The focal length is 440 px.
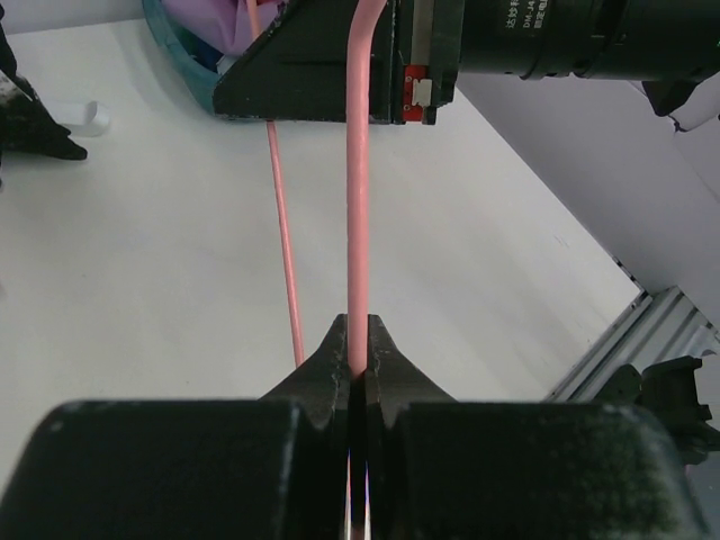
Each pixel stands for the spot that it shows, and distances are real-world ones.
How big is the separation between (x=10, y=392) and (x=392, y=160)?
48.9 cm

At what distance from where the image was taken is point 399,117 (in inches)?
6.68

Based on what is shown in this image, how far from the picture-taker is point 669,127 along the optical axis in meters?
0.604

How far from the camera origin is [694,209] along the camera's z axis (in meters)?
0.621

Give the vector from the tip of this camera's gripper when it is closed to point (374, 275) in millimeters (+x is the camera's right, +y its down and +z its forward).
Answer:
(16, -7, 365)

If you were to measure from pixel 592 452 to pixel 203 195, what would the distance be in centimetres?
50.7

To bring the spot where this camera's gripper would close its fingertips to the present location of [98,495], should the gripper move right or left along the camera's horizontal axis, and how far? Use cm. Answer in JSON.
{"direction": "left", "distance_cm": 1.6}

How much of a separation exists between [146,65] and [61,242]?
268mm

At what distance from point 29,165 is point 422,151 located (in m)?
0.475

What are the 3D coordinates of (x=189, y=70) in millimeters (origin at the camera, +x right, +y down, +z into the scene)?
(-187, -212, 475)

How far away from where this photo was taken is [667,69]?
0.575 ft

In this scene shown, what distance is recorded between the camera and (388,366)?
3.85 inches

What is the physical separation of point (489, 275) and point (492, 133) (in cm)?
27.6

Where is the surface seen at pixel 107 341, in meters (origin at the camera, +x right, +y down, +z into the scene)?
(-0.227, 0.068, 0.388)

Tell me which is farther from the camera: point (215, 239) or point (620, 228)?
point (620, 228)

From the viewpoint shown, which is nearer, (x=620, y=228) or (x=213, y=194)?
(x=213, y=194)

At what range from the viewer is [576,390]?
519 mm

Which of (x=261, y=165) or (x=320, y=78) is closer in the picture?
(x=320, y=78)

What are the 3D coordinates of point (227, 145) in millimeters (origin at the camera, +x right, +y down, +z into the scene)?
(-163, -146, 534)

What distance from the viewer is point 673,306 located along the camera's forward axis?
25.85 inches

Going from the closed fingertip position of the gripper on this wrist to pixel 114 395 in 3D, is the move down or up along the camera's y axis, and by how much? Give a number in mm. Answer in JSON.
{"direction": "down", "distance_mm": 94}

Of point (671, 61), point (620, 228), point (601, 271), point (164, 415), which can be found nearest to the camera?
point (164, 415)

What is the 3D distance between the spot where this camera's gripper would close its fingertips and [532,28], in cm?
12.8

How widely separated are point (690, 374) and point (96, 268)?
0.569m

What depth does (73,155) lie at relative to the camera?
44.1 centimetres

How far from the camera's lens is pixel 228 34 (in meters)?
0.474

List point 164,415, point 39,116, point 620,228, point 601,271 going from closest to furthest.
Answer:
point 164,415, point 39,116, point 601,271, point 620,228
